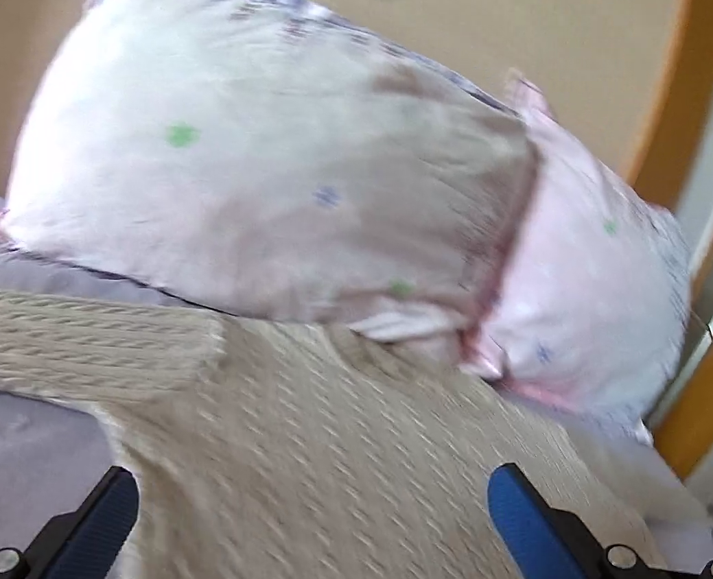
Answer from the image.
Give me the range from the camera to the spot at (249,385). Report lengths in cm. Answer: 29.7 cm
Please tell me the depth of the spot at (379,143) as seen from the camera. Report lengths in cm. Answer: 37.8 cm
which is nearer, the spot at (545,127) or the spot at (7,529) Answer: the spot at (7,529)
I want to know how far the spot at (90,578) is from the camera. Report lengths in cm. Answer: 6.0 cm
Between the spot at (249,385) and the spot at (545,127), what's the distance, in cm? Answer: 52.6 cm
